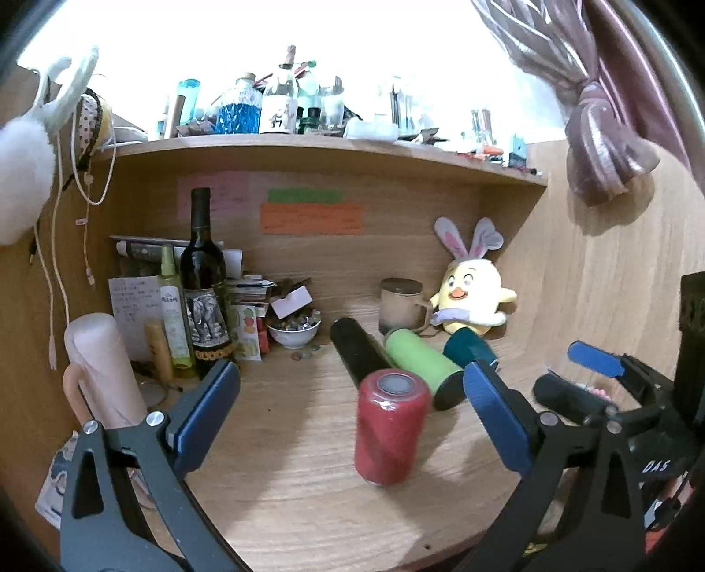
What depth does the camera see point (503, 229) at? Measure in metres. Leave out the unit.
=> 0.553
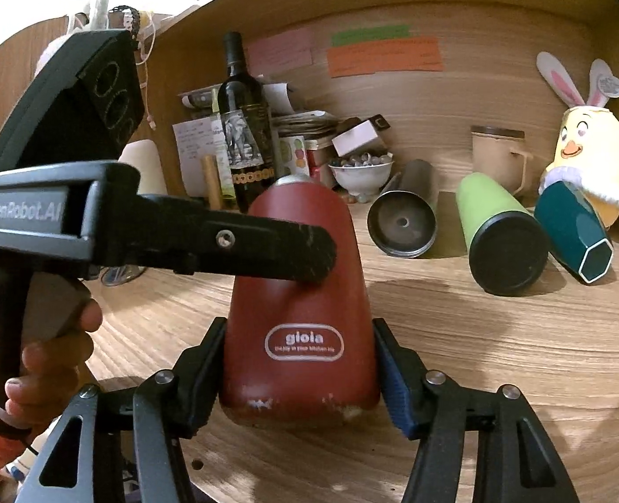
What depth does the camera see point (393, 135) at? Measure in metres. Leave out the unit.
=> 0.442
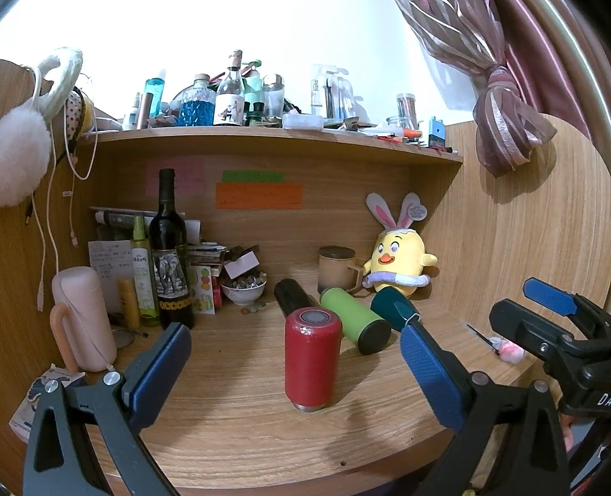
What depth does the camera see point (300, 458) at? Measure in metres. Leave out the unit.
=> 0.194
